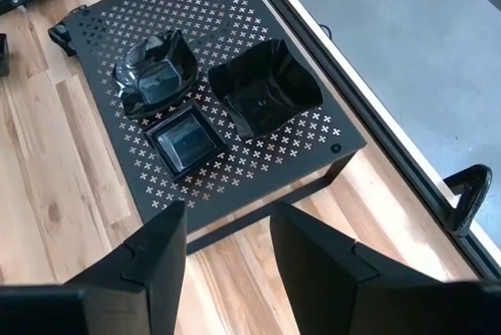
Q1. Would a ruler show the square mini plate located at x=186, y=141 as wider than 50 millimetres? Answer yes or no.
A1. Yes.

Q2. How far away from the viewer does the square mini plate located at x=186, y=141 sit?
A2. 328 millimetres.

